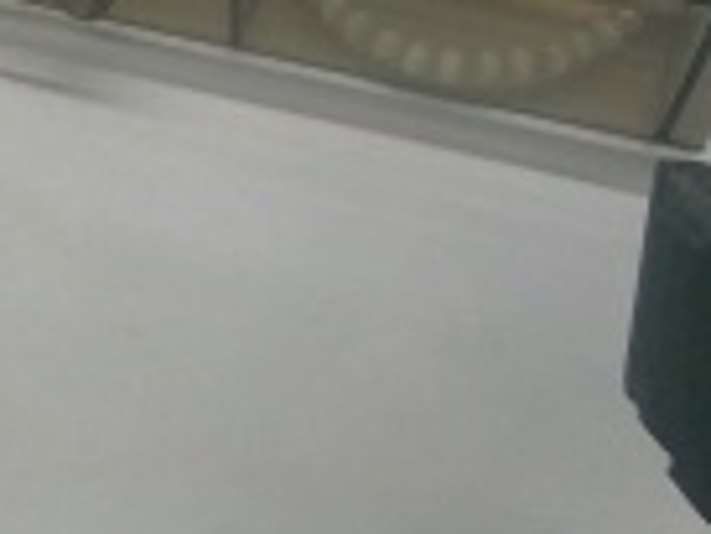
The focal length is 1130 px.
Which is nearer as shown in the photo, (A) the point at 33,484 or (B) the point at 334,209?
(A) the point at 33,484

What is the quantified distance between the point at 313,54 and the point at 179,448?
73 mm

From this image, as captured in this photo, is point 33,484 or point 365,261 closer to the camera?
point 33,484

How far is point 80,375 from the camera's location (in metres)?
0.161

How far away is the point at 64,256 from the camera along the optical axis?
6.78 inches

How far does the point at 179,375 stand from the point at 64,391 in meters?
0.017

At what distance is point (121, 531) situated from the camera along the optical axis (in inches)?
5.88

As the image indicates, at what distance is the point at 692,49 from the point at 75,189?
9.7 cm

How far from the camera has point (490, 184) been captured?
0.187 metres

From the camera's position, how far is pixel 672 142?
0.629ft

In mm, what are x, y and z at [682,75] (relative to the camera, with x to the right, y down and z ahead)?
(49, -29, 179)

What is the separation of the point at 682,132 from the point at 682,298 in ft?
0.322

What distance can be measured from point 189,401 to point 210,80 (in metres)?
0.062

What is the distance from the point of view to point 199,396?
0.161 m

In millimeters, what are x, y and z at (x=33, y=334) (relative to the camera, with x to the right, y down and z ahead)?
(-48, 10, 165)

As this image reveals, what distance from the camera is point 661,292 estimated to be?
0.329ft

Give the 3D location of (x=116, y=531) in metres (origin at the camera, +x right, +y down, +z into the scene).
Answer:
(-0.032, 0.036, 0.149)

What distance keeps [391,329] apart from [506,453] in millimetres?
25

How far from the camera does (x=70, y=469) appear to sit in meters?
0.153

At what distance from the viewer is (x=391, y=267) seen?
17.7cm
